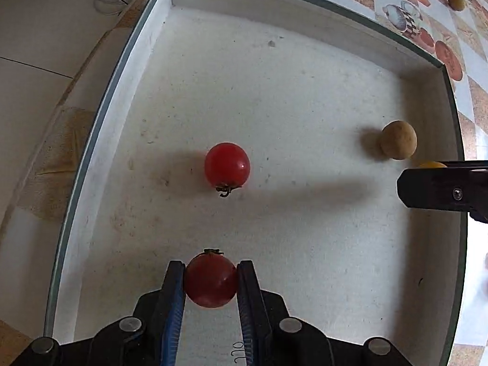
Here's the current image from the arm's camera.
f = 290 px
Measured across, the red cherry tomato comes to 22 millimeters.
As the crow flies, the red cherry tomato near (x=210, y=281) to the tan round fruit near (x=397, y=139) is 131 millimeters.
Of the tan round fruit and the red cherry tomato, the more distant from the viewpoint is the tan round fruit.
